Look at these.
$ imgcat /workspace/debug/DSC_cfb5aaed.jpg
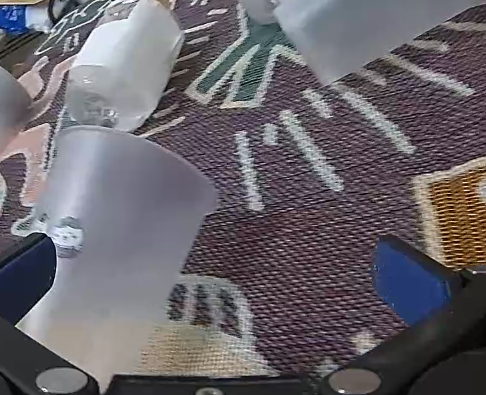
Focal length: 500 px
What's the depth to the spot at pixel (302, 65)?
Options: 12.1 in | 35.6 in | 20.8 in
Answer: 12.1 in
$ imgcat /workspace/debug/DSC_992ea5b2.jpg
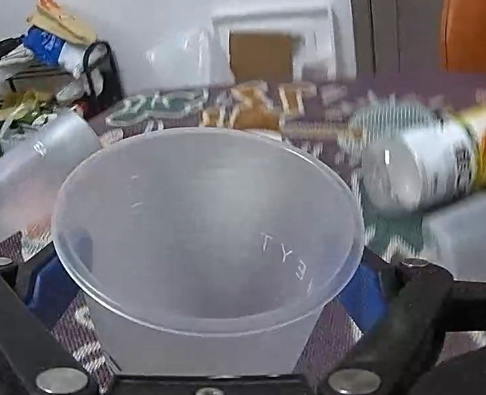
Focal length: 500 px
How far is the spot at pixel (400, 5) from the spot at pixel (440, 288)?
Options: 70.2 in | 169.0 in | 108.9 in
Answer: 70.2 in
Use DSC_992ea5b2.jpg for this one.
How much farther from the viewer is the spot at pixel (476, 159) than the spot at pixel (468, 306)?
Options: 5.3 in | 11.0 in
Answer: 11.0 in
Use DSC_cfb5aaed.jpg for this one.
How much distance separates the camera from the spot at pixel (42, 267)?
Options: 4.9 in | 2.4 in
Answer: 4.9 in
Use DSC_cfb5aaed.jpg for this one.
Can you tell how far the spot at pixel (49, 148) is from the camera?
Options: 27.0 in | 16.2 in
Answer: 16.2 in
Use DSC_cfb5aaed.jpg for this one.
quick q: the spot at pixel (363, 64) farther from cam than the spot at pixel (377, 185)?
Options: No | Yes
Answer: Yes
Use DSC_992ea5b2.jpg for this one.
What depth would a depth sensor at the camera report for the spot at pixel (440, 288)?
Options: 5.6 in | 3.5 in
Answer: 3.5 in
